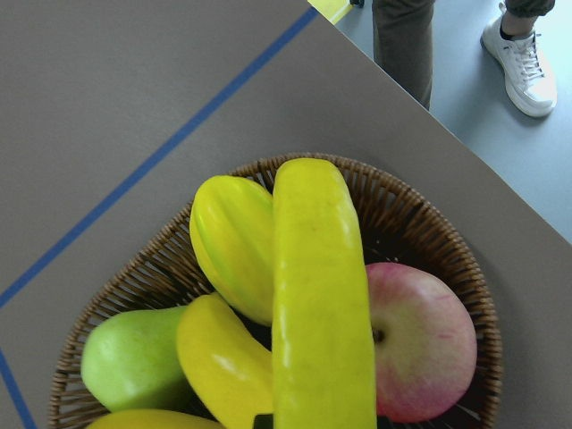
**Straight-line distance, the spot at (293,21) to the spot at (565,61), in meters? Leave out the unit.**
1.107

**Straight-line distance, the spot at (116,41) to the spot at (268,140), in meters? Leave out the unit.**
0.188

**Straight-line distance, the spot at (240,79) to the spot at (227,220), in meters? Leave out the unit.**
0.163

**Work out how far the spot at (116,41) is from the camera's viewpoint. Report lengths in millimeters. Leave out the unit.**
389

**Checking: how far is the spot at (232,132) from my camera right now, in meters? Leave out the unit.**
0.341

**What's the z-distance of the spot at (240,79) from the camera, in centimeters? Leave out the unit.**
34.9

